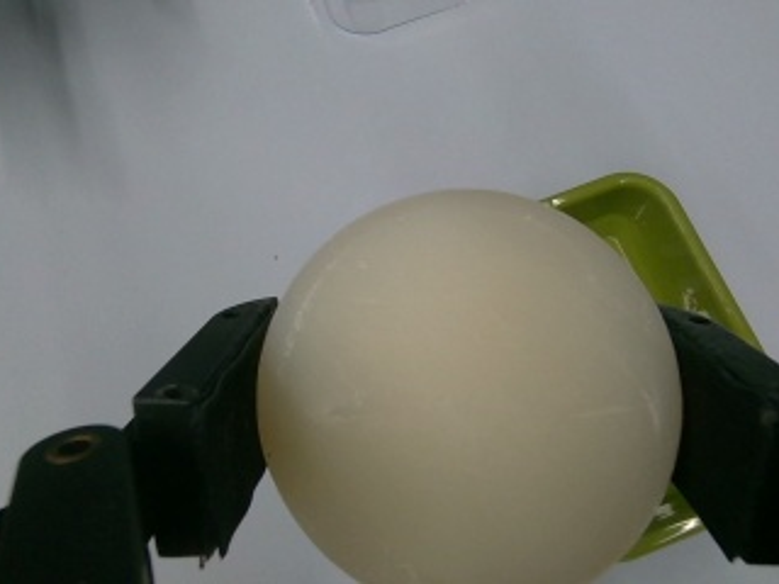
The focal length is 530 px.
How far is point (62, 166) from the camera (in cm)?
27.1
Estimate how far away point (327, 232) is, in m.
0.249
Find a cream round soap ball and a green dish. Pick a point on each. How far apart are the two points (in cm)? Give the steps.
Cream round soap ball: pixel (471, 383), depth ≈ 7.4 cm
Green dish: pixel (624, 205), depth ≈ 21.6 cm
Offset in the image plane ≈ 9.4 cm
Depth offset = 21.6 - 7.4 = 14.2 cm
Distance = √(offset in the image plane² + depth offset²) = √(9.4² + 14.2²) = 17.0 cm
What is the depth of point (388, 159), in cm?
25.8
